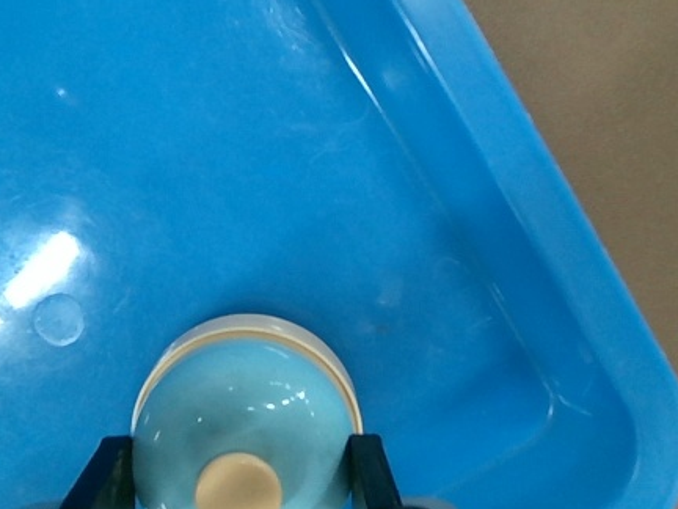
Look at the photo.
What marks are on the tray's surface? Faint scuffs and scratches
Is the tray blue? Yes, the tray is blue.
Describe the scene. A round, glossy light blue object with a pale rim and a beige circle on it sits between two dark gripper fingers. Beneath it is a shiny blue tray with raised edges, and a plain brown surface shows beyond the tray.
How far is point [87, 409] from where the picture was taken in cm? About 18cm.
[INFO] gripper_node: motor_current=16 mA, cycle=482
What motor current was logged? The logged motor current was 16 mA.
